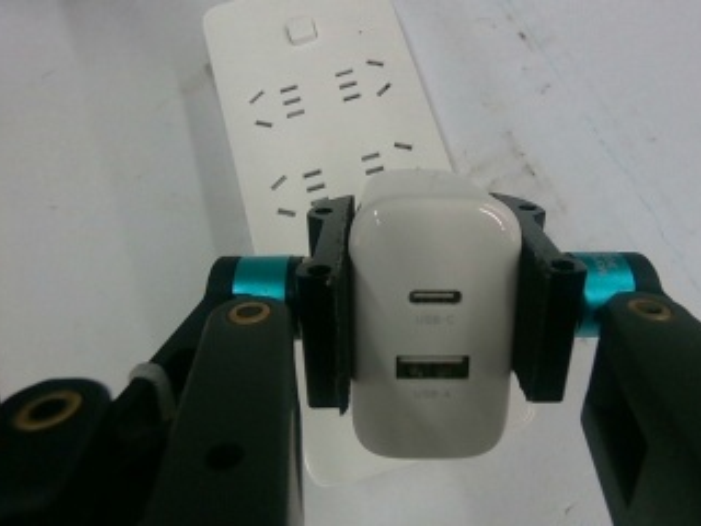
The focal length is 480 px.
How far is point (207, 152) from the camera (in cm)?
23.4
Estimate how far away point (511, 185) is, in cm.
22.3
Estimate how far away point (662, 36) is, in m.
0.239
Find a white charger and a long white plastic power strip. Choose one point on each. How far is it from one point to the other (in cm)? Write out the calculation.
White charger: pixel (437, 235), depth ≈ 9.1 cm
Long white plastic power strip: pixel (327, 112), depth ≈ 20.3 cm
Offset in the image plane ≈ 6.8 cm
Depth offset = 20.3 − 9.1 = 11.2 cm
Distance = √(offset in the image plane² + depth offset²) = √(6.8² + 11.2²) = 13.1 cm
